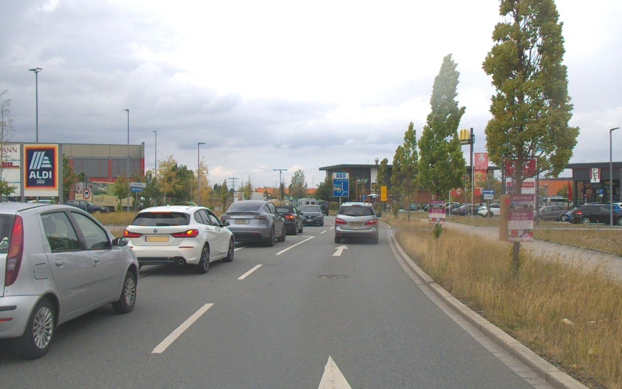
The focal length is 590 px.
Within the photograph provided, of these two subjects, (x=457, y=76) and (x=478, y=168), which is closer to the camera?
(x=457, y=76)

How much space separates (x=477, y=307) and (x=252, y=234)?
12.8 metres

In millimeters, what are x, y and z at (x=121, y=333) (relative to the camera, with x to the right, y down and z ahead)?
(-2207, 1540, 6918)

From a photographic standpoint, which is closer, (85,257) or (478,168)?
(85,257)

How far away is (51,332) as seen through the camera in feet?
19.7

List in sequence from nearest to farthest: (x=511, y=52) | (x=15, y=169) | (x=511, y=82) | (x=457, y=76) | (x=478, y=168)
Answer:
(x=511, y=52), (x=511, y=82), (x=457, y=76), (x=15, y=169), (x=478, y=168)

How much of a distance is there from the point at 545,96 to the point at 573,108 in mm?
548

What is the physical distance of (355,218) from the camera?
22.6 meters

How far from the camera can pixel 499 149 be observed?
11002mm

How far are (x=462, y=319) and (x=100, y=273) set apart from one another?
4713 mm

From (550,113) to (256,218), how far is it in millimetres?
12242

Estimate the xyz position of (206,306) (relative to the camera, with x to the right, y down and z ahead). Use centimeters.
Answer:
(-156, 160, 885)

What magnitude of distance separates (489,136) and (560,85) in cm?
150

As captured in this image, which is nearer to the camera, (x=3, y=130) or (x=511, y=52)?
(x=511, y=52)

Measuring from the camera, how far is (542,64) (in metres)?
10.7

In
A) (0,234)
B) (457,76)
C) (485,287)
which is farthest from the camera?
(457,76)

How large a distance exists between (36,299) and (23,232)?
648 millimetres

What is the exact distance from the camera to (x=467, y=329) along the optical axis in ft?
24.5

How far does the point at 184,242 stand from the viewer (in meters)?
12.5

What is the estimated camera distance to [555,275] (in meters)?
10.7

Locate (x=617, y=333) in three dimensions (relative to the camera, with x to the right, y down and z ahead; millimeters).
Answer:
(3525, 1524, 6682)

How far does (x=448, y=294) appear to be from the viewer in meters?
9.56

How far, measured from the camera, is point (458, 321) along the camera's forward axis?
7914 mm
